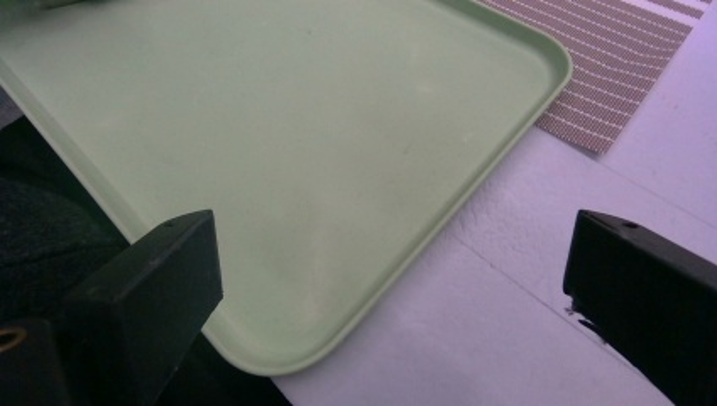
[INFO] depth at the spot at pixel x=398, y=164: 21 cm.
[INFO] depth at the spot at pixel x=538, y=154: 21 cm.
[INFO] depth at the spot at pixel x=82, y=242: 20 cm.
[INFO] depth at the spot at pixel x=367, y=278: 18 cm.
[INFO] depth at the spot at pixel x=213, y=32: 27 cm.
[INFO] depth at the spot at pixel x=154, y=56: 26 cm.
